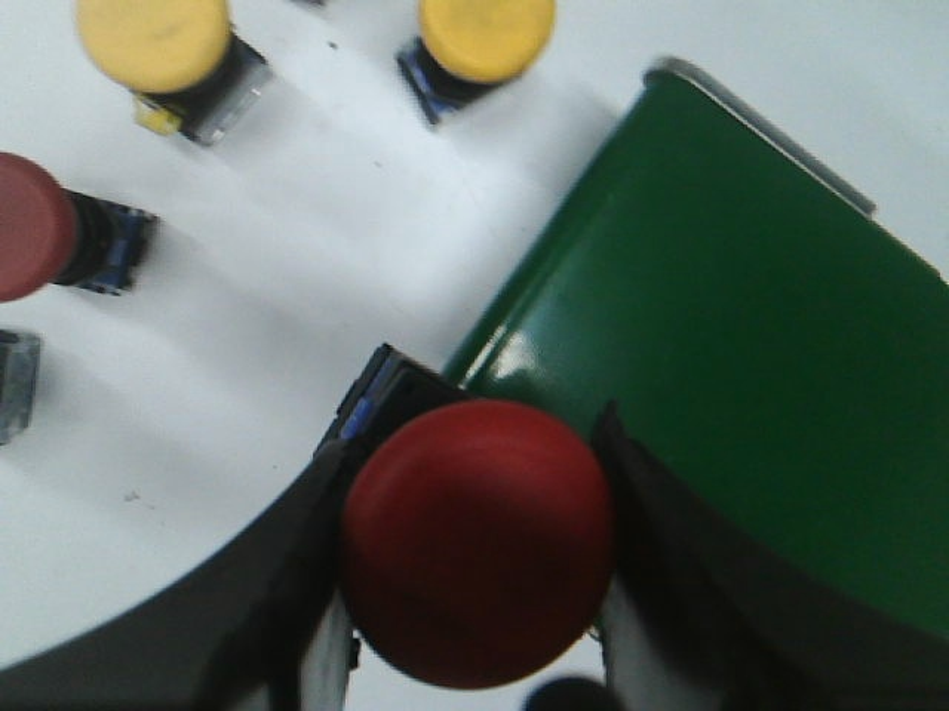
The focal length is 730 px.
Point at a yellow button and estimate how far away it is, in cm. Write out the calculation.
Position in the image: (482, 40)
Edges: (424, 41), (546, 41)
Apparent size = 546 - 424 = 122 px
Real size ≈ 3.4 cm
Depth = focal length * real size / apparent size = 730 * 3.4 / 122 = 20.3 cm
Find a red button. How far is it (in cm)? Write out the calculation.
Position in the image: (37, 218)
Edges: (38, 166), (38, 288)
Apparent size = 288 - 166 = 122 px
Real size ≈ 3.1 cm
Depth = focal length * real size / apparent size = 730 * 3.1 / 122 = 18.5 cm
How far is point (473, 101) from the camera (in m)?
0.249
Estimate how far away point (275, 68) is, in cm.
26.3
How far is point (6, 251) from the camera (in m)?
0.183
